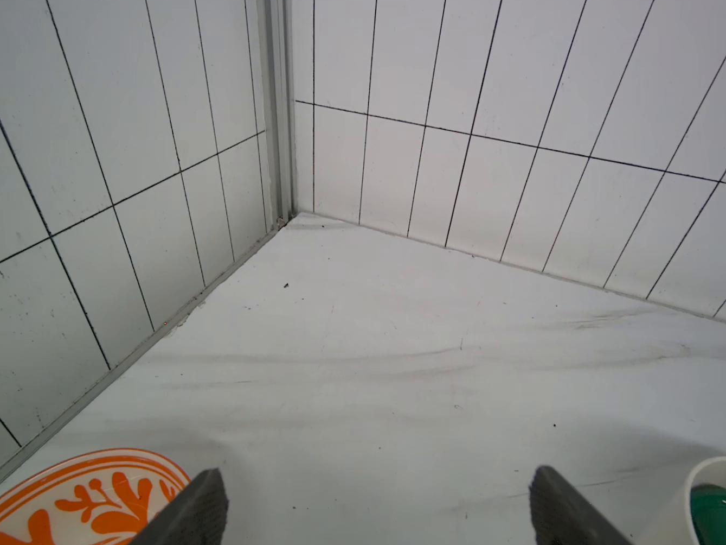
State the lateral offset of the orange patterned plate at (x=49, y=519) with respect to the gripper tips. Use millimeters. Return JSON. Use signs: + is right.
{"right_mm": -150}

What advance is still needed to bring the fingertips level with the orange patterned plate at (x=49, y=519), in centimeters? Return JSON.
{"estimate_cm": 4.5}

